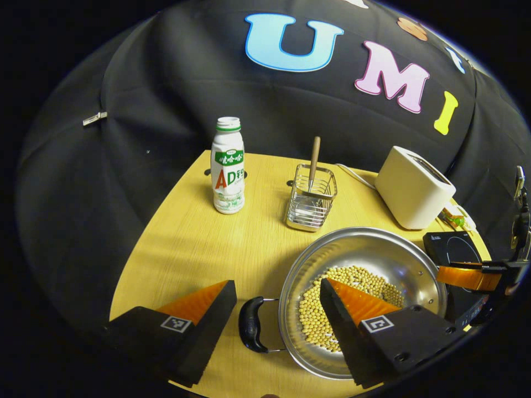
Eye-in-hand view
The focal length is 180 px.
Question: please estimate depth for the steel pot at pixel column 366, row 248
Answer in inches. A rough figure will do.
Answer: The steel pot at pixel column 366, row 248 sits about 10 inches away.

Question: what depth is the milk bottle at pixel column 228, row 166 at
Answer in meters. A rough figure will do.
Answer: Roughly 0.27 meters.

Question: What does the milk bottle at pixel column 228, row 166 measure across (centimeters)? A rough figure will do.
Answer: About 6 centimeters.

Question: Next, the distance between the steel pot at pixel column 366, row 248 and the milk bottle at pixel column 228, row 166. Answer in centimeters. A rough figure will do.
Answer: Around 28 centimeters, point to point.

